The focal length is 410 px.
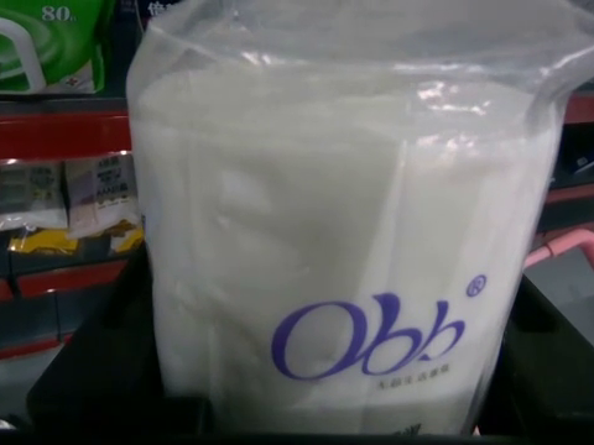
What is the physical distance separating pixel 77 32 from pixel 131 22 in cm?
5.1

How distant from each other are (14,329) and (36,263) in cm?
43.1

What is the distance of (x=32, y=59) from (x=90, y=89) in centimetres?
5.1

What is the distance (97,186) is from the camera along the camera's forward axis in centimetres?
62.8

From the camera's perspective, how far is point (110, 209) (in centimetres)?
61.5

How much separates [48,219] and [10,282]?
0.115 metres

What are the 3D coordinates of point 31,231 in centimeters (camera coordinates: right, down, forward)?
(-42.3, 1.5, 61.6)

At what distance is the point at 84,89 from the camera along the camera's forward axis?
29.0cm

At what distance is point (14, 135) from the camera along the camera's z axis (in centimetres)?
28.0

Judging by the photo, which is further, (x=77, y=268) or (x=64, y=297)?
(x=64, y=297)

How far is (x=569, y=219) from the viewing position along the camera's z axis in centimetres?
162.4

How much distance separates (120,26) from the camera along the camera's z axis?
0.918ft

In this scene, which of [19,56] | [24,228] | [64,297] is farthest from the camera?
[64,297]

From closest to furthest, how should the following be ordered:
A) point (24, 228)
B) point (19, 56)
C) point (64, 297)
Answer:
1. point (19, 56)
2. point (24, 228)
3. point (64, 297)

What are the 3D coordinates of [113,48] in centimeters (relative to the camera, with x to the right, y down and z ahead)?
(-13.7, -12.9, 29.1)

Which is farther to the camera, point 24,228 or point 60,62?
point 24,228

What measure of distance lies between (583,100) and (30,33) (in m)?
0.654

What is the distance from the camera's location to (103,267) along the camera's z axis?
65.7 centimetres

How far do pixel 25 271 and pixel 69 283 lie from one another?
68 millimetres

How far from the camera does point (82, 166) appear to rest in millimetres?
649

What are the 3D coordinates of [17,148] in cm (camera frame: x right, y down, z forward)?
(-20.8, -5.5, 28.8)

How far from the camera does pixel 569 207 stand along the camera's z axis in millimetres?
1637

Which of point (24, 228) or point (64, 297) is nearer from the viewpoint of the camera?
point (24, 228)
